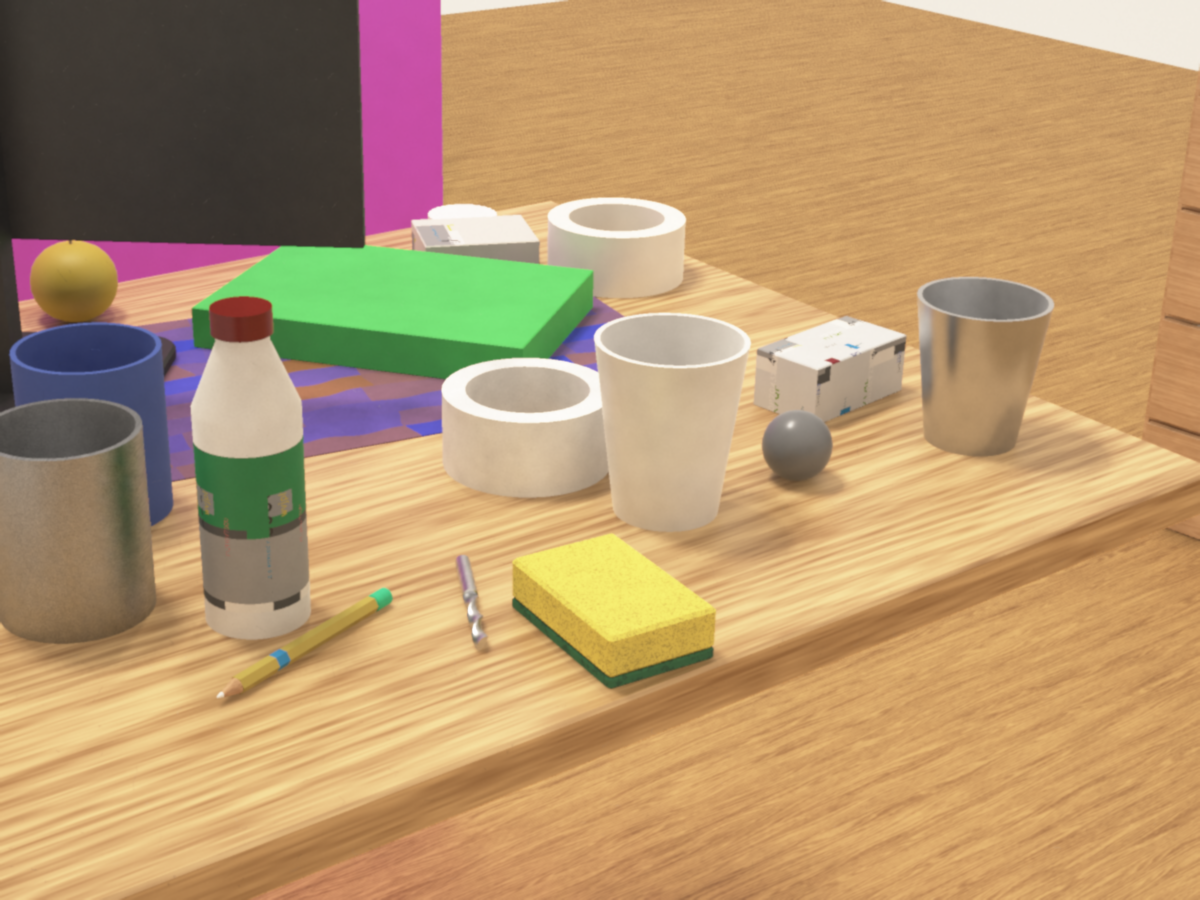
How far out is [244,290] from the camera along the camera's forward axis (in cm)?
132.7

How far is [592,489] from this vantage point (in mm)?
1108

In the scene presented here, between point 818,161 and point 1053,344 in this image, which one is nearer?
point 1053,344

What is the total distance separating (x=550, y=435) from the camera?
1082 millimetres

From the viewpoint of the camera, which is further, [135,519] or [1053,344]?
[1053,344]

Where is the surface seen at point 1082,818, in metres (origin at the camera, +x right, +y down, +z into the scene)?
(0.555, 0.424, 2.139)

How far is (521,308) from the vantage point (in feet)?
4.284

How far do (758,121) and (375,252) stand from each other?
152.02 inches

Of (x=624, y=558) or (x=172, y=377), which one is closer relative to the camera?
(x=624, y=558)

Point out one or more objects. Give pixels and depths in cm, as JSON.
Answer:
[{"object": "mug", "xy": [74, 521], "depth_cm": 90.2}, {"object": "sponge", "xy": [613, 610], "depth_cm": 91.2}]

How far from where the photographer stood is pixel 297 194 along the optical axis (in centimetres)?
116.5

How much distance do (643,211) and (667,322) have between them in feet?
1.369

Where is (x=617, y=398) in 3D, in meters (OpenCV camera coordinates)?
(0.010, -0.029, 1.029)

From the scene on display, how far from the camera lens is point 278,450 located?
0.901 meters

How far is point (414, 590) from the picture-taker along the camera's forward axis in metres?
0.987

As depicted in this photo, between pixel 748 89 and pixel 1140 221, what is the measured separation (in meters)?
1.519

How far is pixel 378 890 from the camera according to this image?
198.6 centimetres

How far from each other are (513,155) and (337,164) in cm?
364.6
